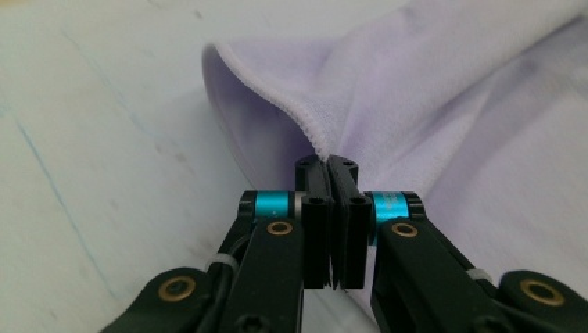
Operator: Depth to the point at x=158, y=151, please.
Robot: 17.3 cm
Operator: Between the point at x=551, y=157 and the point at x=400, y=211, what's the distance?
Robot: 17.8 cm
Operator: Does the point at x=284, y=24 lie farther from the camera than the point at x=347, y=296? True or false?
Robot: True
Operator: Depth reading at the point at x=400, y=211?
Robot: 8.3 cm
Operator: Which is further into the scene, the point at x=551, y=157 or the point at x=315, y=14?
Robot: The point at x=315, y=14
